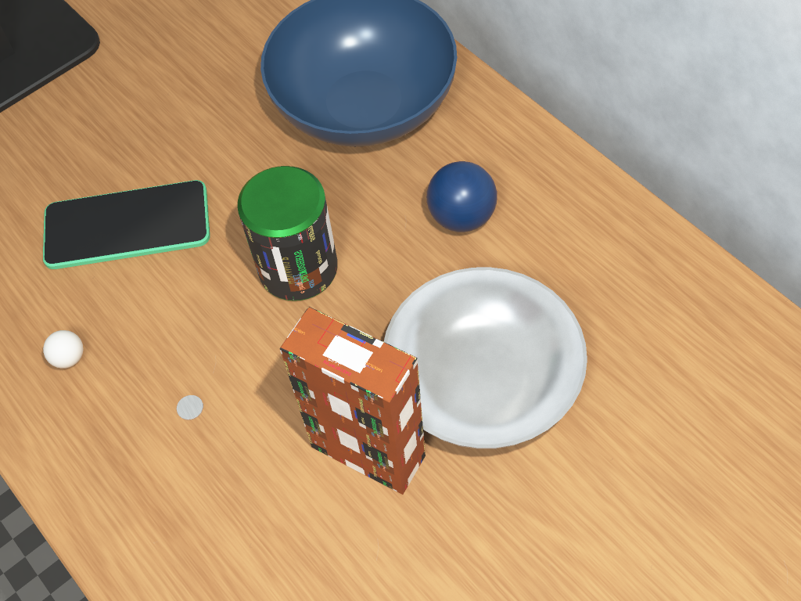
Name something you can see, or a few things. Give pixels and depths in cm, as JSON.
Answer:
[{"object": "bowl", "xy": [359, 68], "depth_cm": 107.5}, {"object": "ball", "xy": [62, 349], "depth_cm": 89.0}]

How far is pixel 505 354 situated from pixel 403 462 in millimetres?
156

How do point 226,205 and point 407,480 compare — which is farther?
point 226,205

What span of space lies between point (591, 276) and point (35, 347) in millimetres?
506

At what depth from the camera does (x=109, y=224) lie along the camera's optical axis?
98.3 cm

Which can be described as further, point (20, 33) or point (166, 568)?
point (20, 33)

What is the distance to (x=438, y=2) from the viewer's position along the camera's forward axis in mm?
1501

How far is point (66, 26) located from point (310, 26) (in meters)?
0.28

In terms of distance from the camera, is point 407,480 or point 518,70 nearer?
point 407,480

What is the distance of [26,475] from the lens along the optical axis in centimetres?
86.5

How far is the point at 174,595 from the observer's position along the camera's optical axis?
0.81m

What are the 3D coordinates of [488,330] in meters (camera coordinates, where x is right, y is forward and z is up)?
(0.077, 0.907, -0.026)

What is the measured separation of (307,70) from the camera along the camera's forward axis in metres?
1.06

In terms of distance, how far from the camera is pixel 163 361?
914mm

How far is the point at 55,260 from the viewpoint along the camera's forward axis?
3.169 feet

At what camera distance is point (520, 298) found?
899 mm

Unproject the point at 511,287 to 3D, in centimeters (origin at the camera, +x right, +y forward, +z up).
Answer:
(9.7, 89.9, 1.1)

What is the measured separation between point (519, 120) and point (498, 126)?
0.02 meters
